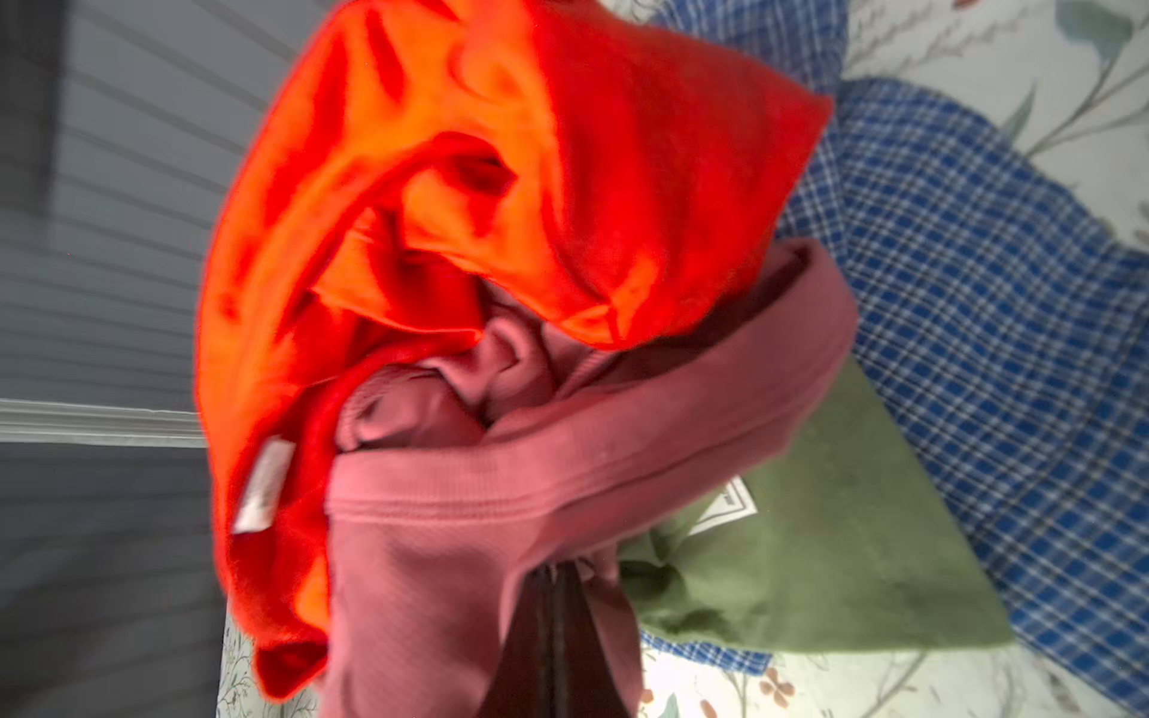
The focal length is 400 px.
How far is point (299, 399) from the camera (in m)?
0.13
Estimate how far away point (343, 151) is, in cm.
12.7
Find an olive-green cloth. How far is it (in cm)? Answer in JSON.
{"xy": [847, 569], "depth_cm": 12.4}
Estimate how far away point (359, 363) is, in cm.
13.7
